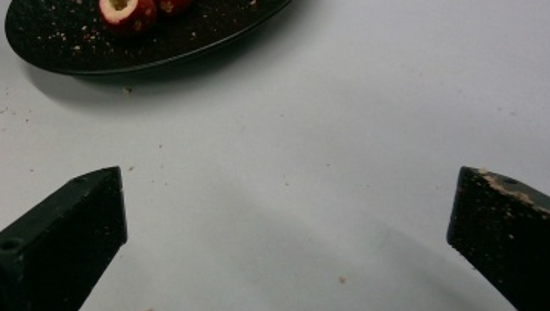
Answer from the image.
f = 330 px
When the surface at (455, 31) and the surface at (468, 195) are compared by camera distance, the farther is the surface at (455, 31).
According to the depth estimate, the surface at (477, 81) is 159 millimeters from the camera.
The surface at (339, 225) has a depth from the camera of 127 millimeters.
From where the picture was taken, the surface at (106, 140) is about 163 millimeters away.
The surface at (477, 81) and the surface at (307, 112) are 80 millimeters apart.
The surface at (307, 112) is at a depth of 160 millimeters.
